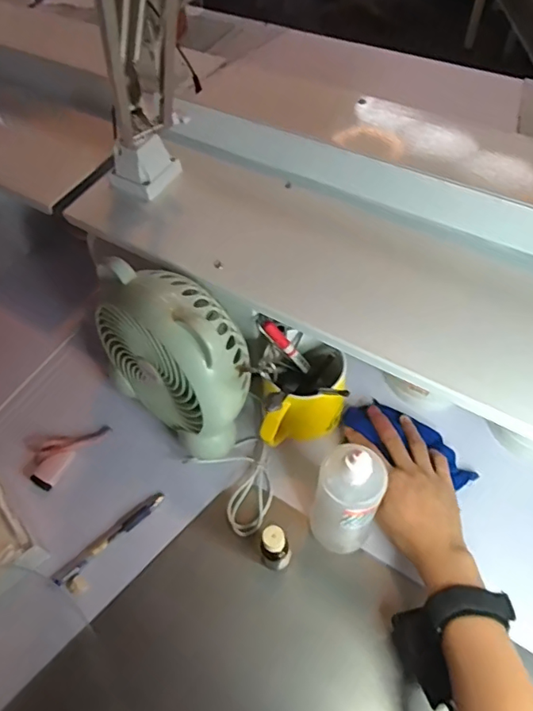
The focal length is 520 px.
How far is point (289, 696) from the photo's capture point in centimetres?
46.2

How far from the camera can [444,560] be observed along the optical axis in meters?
0.449

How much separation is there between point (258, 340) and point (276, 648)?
0.969 feet

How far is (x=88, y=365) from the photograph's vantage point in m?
0.689

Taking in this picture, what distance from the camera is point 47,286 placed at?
2.892ft

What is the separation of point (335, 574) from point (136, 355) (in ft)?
0.943

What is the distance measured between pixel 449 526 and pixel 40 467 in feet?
1.412

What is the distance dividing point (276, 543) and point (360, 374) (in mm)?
242

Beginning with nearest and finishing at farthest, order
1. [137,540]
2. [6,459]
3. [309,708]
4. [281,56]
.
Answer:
[309,708]
[137,540]
[6,459]
[281,56]

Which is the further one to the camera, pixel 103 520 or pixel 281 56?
pixel 281 56

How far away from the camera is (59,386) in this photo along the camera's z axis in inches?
26.40

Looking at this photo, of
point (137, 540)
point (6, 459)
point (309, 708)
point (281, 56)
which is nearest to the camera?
point (309, 708)

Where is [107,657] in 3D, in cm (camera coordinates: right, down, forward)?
(-14.2, 26.9, 46.8)

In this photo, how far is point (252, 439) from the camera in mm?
581

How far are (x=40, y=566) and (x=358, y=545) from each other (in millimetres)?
319

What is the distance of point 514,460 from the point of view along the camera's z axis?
55.4 cm

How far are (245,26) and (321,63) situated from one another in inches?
7.33

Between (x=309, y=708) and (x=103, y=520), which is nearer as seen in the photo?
(x=309, y=708)

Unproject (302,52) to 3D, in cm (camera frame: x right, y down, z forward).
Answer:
(7.9, -66.8, 111.8)

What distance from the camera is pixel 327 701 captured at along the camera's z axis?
458 millimetres

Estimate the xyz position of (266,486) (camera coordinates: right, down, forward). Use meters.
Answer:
(0.000, 0.138, 0.549)

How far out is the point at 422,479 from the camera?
1.625ft

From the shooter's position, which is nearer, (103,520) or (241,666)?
(241,666)
